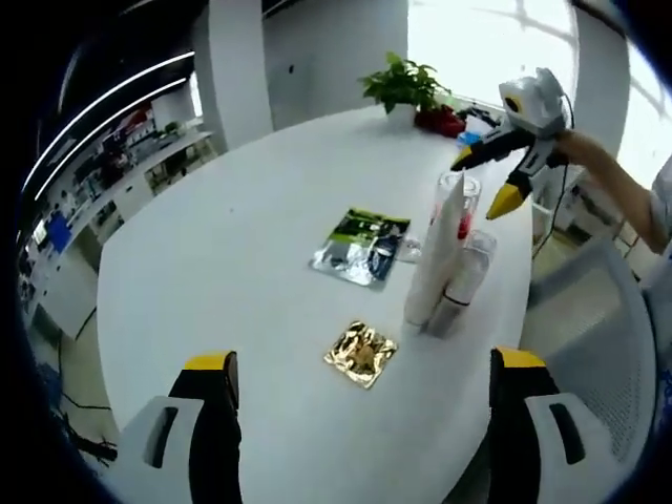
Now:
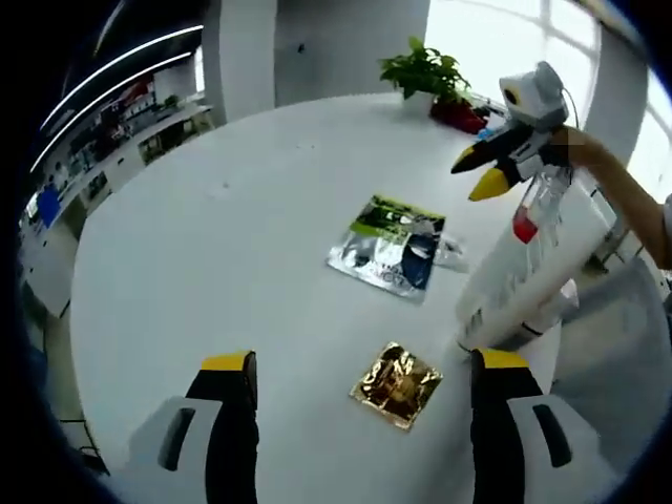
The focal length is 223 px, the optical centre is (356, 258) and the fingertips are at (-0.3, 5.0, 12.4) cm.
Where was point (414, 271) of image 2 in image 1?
[377, 266]
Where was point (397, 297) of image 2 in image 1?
[363, 287]
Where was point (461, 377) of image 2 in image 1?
[415, 347]
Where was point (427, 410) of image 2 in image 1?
[385, 371]
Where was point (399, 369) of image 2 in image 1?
[361, 341]
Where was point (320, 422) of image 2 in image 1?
[300, 381]
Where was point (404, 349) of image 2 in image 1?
[365, 325]
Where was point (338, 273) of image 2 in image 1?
[318, 273]
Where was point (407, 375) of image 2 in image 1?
[368, 345]
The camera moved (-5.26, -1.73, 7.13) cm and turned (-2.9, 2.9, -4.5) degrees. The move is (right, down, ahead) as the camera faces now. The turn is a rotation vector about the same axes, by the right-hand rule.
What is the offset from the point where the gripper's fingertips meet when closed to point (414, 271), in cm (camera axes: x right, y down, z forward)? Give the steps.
Match in image 1: (377, 266)
Lens distortion: small
Without the rotation = (377, 266) rotated by (2.9, -2.9, 4.5) degrees = (365, 256)
Disparity in x = 365 − 414 = -49 px
Pixels from centre = 365 − 356 = 9 px
Depth = (focal length × move right − pixels from centre × move ahead) ÷ disparity = (223 × (-5.26) − 9 × 7.13) ÷ (-49) = (-1172.98 − 64.17) ÷ (-49) = -1237.15 ÷ (-49) = 25.2 cm
Right of the camera = (x − centre x) × depth ÷ focal length = (414 − 356) × 25.2 ÷ 223 = 6.6 cm
Down from the camera = (y − centre y) × depth ÷ focal length = (271 − 258) × 25.2 ÷ 223 = 1.5 cm
From the fingertips = (right, down, depth) − fingertips = (6.6, 1.5, 25.2) − (-0.3, 5.0, 12.4) = (6.9, -3.5, 12.8) cm
Between the fingers? no
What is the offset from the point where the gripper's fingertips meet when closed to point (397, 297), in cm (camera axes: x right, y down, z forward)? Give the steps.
Match in image 1: (363, 287)
Lens distortion: small
Without the rotation = (363, 287) rotated by (2.9, -2.9, 4.5) degrees = (350, 276)
Disparity in x = 350 − 397 = -47 px
Pixels from centre = 350 − 356 = -6 px
Depth = (focal length × move right − pixels from centre × move ahead) ÷ disparity = (223 × (-5.26) − (-6) × 7.13) ÷ (-47) = (-1172.98 − (-42.78)) ÷ (-47) = -1130.2 ÷ (-47) = 24.0 cm
Right of the camera = (x − centre x) × depth ÷ focal length = (397 − 356) × 24.0 ÷ 223 = 4.4 cm
Down from the camera = (y − centre y) × depth ÷ focal length = (297 − 258) × 24.0 ÷ 223 = 4.2 cm
From the fingertips = (right, down, depth) − fingertips = (4.4, 4.2, 24.0) − (-0.3, 5.0, 12.4) = (4.7, -0.8, 11.6) cm
Between the fingers? no
